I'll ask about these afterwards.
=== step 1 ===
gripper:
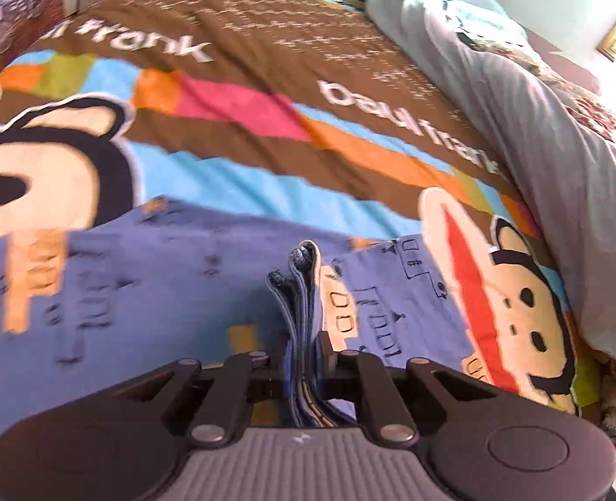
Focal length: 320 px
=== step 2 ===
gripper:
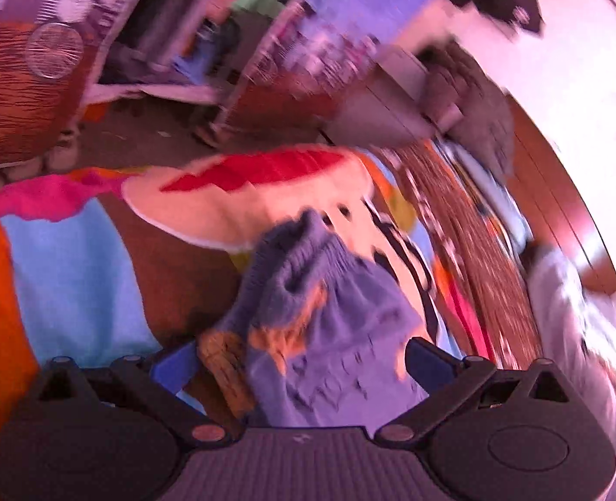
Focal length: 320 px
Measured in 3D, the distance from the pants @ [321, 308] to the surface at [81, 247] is 117 mm.
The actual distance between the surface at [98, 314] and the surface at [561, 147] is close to 2131 mm.
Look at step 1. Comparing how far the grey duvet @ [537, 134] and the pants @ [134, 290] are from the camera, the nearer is the pants.
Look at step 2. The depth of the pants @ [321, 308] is 164 mm.
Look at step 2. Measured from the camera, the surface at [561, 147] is 1387 mm away.
